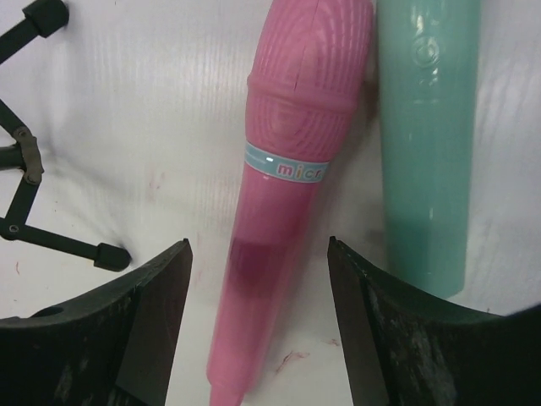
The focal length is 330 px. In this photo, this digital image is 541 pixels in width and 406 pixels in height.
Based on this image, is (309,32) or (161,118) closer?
(309,32)

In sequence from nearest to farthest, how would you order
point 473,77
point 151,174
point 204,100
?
point 473,77
point 204,100
point 151,174

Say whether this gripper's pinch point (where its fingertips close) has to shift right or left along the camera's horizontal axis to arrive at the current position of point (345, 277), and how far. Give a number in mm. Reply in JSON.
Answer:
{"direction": "right", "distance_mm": 32}

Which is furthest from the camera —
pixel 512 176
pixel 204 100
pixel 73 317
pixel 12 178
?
pixel 12 178

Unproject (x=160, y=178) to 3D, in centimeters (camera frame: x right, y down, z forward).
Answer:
(-6.8, -1.6, 20.0)

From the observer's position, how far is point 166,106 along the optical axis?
0.610ft

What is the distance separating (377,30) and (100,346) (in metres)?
0.129

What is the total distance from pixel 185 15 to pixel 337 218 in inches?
5.11

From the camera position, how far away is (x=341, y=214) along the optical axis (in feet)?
0.542

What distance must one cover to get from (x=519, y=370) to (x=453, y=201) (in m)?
0.089

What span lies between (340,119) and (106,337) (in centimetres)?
9.9

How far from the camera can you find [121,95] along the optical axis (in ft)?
0.641

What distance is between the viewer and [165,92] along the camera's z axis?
184mm

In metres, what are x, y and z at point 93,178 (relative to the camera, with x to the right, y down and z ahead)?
(-0.120, -0.018, 0.220)

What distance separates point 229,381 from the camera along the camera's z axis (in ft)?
0.562

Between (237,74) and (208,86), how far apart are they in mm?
18

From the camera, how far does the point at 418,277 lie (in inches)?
5.16

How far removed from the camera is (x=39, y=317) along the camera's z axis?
71 millimetres

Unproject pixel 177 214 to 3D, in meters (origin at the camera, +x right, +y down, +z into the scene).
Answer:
(-0.058, 0.006, 0.202)

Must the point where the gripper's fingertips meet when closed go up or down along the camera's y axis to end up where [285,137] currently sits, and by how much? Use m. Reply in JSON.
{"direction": "up", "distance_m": 0.045}

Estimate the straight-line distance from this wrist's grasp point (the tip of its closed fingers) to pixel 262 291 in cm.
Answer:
1.9

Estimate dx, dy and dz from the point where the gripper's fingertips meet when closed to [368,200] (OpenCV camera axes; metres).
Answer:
(0.052, -0.022, 0.010)

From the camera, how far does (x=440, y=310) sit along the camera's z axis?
0.071 metres

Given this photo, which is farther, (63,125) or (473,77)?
(63,125)

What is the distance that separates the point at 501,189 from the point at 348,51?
88 mm

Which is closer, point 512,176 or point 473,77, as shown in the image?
point 473,77

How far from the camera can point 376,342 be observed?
8.3 centimetres
